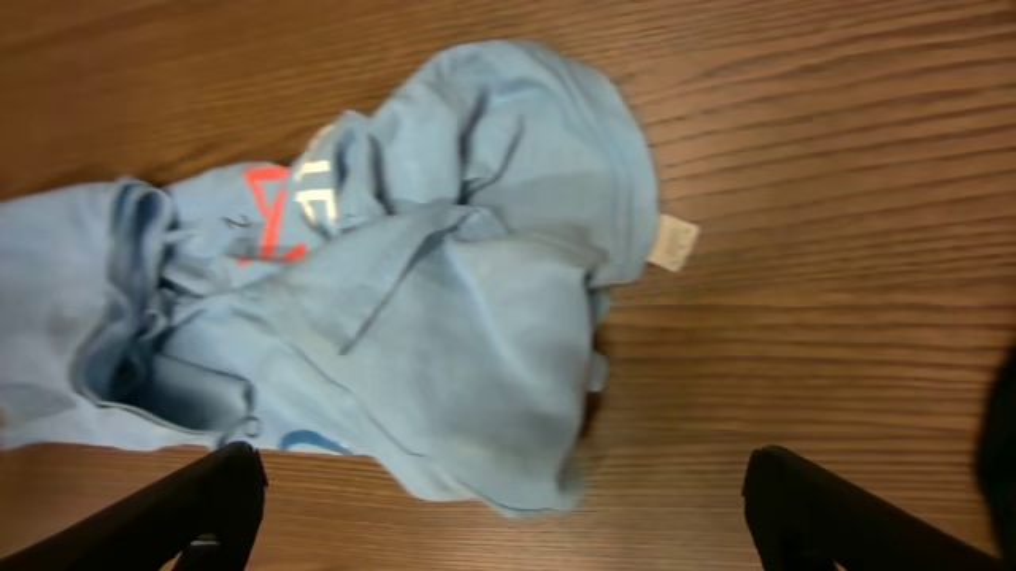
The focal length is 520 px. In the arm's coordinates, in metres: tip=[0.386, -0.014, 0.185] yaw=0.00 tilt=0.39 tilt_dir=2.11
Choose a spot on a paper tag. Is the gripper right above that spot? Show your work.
Paper tag: pixel (675, 232)
Where the gripper would land: (574, 325)
Gap right in the image ≈ 0.049 m
Gap up in the image ≈ 0.045 m
Image right, in the arm's axes = (cos(yaw), sin(yaw)) = (cos(0.00), sin(0.00)) = (1.000, 0.000)
Image up, in the arm's axes = (-sin(yaw), cos(yaw)) = (0.000, 1.000)
Move = gap right × image right + gap up × image up = 0.049 × (1.000, 0.000) + 0.045 × (0.000, 1.000) = (0.049, 0.045) m
Target = tip + move = (0.386, -0.014) + (0.049, 0.045) = (0.435, 0.031) m
Length of the move = √(0.049² + 0.045²) = 0.067 m
Lined up (within 0.02 m)? 0.067 ≥ 0.02, so no
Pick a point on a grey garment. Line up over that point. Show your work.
Grey garment: pixel (378, 298)
Where the gripper would land: (574, 325)
Gap right in the image ≈ -0.096 m
Gap up in the image ≈ 0.011 m
Image right, in the arm's axes = (cos(yaw), sin(yaw)) = (cos(0.00), sin(0.00)) = (1.000, 0.000)
Image up, in the arm's axes = (-sin(yaw), cos(yaw)) = (0.000, 1.000)
Move = gap right × image right + gap up × image up = -0.096 × (1.000, 0.000) + 0.011 × (0.000, 1.000) = (-0.096, 0.011) m
Target = tip + move = (0.386, -0.014) + (-0.096, 0.011) = (0.290, -0.003) m
Length of the move = √((-0.096)² + 0.011²) = 0.097 m
Already lined up (within 0.02 m)? 0.097 ≥ 0.02, so no
